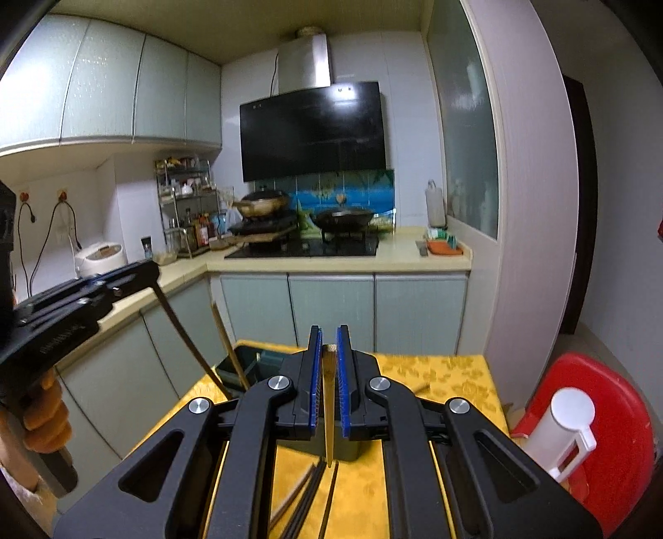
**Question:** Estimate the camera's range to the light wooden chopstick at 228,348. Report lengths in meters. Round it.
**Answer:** 0.29 meters from the camera.

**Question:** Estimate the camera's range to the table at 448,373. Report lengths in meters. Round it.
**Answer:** 0.49 meters from the camera.

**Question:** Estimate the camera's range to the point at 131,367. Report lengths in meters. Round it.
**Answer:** 0.68 meters from the camera.

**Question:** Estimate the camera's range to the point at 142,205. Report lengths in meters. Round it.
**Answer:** 1.09 meters from the camera.

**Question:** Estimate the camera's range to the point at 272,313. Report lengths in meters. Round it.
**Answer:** 1.15 meters from the camera.

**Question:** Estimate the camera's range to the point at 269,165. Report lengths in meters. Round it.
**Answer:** 1.36 meters from the camera.

